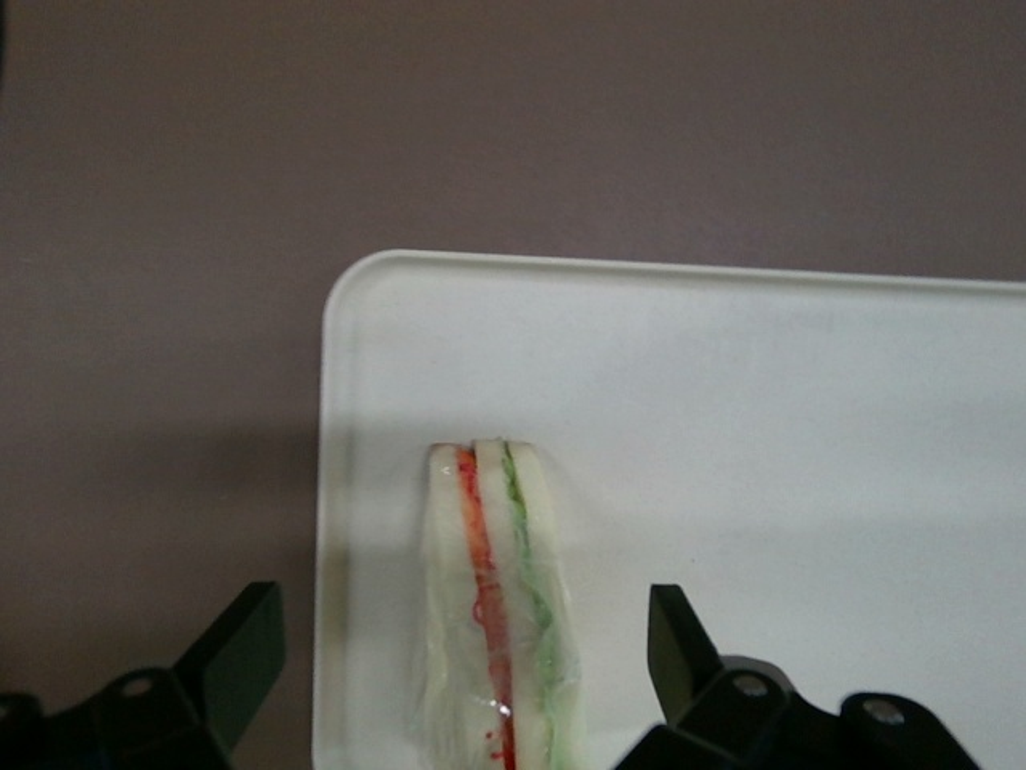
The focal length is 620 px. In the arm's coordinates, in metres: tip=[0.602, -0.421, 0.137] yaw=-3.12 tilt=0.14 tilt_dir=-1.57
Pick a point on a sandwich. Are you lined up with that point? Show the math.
Sandwich: at (494, 626)
Going straight down, the gripper lands at: (488, 505)
Error right in the image ~ 0.003 m
Error up in the image ~ -0.041 m
Image right, in the arm's axes = (cos(yaw), sin(yaw)) = (cos(-3.12), sin(-3.12)) = (-1.000, -0.022)
Image up, in the arm's axes = (-sin(yaw), cos(yaw)) = (0.022, -1.000)
Move = error right * image right + error up * image up = 0.003 * (-1.000, -0.022) + (-0.041) * (0.022, -1.000) = (-0.004, 0.041) m
Goal = tip + move = (0.602, -0.421) + (-0.004, 0.041) = (0.598, -0.380) m
Distance to move = sqrt((-0.004)**2 + 0.041**2) = 0.041 m
Lined up (within 0.02 m)? 0.041 >= 0.02, so no
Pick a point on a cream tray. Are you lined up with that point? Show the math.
Cream tray: at (770, 417)
Going straight down, the gripper lands at: (488, 505)
Error right in the image ~ 0.133 m
Error up in the image ~ 0.035 m
Image right, in the arm's axes = (cos(yaw), sin(yaw)) = (cos(-3.12), sin(-3.12)) = (-1.000, -0.022)
Image up, in the arm's axes = (-sin(yaw), cos(yaw)) = (0.022, -1.000)
Move = error right * image right + error up * image up = 0.133 * (-1.000, -0.022) + 0.035 * (0.022, -1.000) = (-0.132, -0.038) m
Goal = tip + move = (0.602, -0.421) + (-0.132, -0.038) = (0.470, -0.459) m
Distance to move = sqrt((-0.132)**2 + (-0.038)**2) = 0.137 m
Lined up (within 0.02 m)? 0.137 >= 0.02, so no
